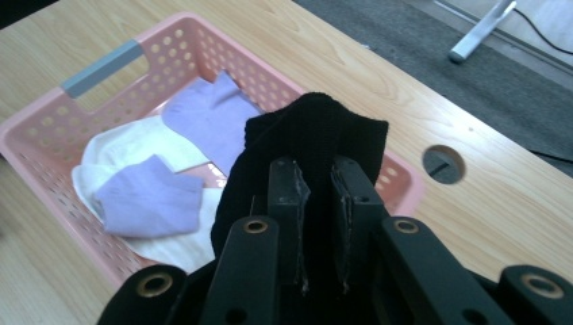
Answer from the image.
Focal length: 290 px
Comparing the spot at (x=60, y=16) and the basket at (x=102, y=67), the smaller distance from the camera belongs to the basket at (x=102, y=67).
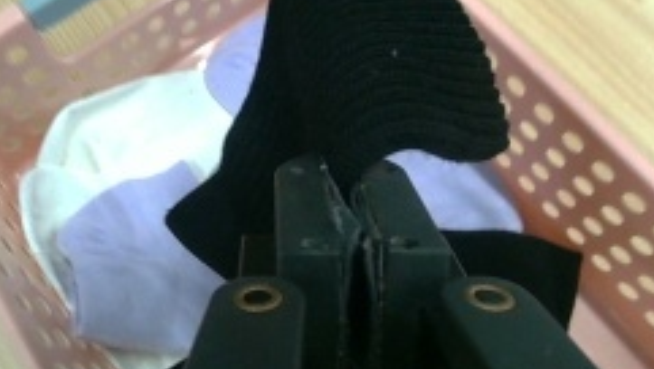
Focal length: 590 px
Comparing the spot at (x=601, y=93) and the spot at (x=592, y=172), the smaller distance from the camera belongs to the spot at (x=592, y=172).
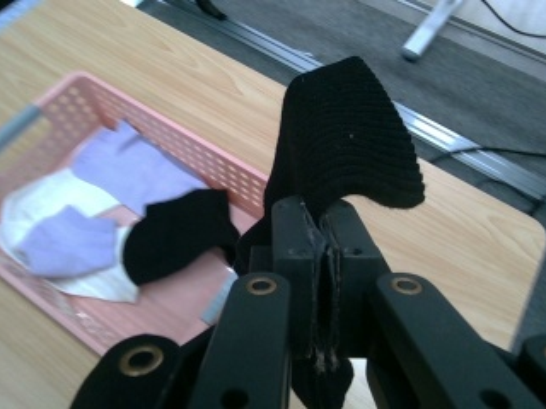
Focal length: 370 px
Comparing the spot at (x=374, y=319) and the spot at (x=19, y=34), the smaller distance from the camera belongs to the spot at (x=374, y=319).
